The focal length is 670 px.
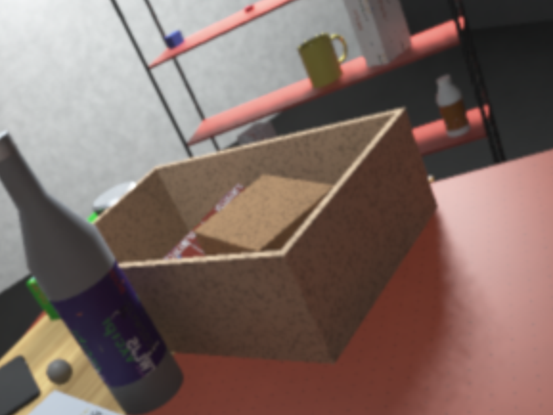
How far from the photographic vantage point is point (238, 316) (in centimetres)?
63.5

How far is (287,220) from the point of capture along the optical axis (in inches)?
26.33

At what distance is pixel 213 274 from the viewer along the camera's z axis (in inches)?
24.36

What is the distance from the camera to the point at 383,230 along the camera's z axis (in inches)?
27.23

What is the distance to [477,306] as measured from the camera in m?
0.608

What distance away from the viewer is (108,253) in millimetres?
613

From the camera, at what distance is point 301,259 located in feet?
1.901

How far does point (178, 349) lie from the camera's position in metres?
0.720

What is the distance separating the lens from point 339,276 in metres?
0.623
